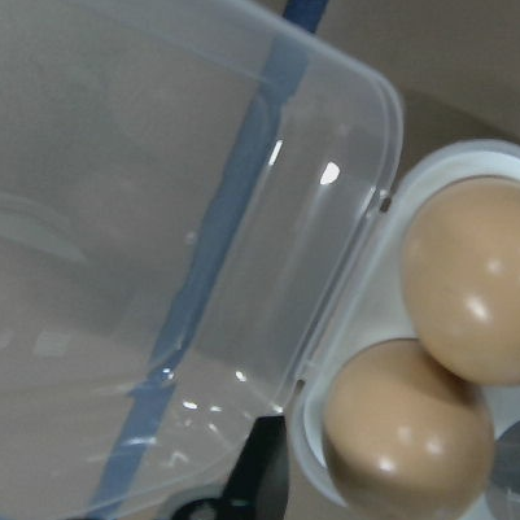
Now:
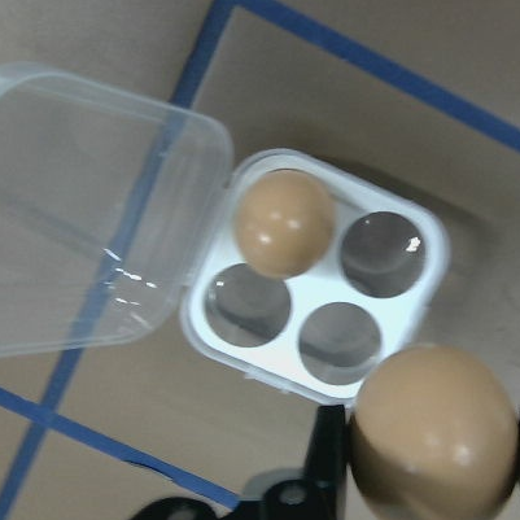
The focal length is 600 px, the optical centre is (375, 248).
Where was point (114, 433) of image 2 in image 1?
out of view
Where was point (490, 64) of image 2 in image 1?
out of view
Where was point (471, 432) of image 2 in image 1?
out of view
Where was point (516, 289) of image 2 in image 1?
out of view
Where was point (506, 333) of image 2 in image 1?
out of view
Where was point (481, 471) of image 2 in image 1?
out of view
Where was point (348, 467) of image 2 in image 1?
on the gripper
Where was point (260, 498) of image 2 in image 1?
on the gripper
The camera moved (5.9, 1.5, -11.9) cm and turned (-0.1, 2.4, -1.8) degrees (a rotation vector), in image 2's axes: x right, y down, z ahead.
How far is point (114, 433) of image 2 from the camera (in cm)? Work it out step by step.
Match in image 1: out of view, so can't triangulate
Depth by eye ≈ 32.3 cm
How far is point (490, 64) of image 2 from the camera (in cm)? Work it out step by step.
Match in image 1: out of view, so can't triangulate
Depth by eye ≈ 28.3 cm
